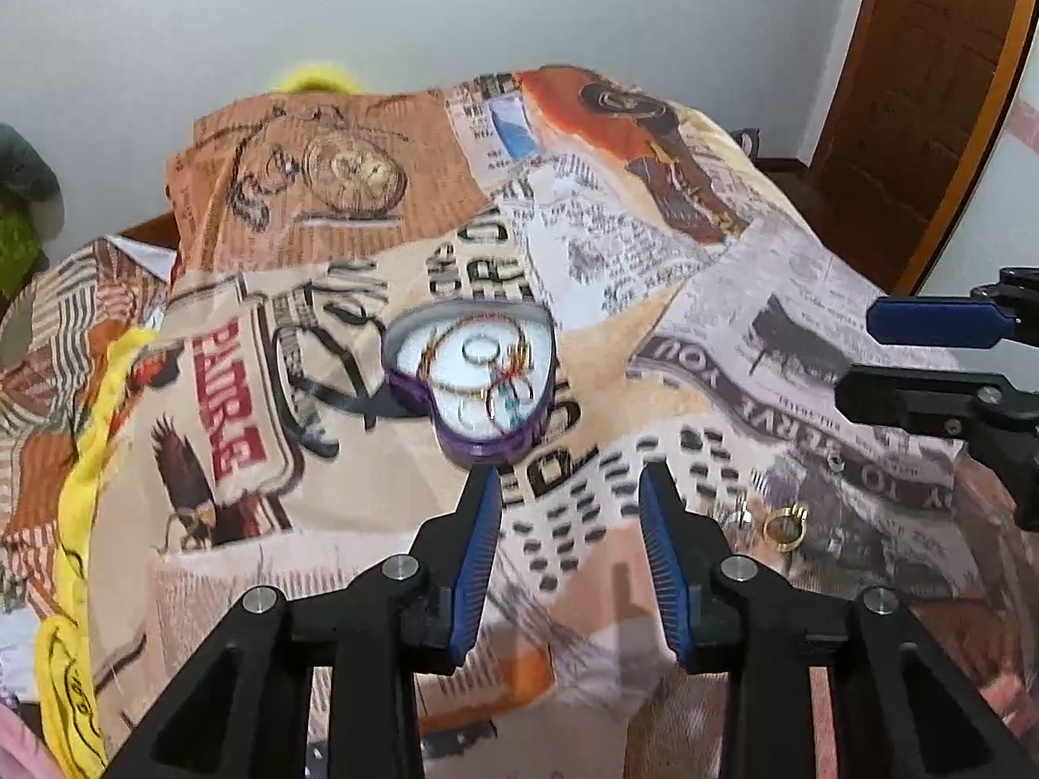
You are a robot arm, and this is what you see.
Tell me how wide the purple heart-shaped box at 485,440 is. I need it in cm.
9.1 cm

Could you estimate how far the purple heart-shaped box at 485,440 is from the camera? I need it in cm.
23.0 cm

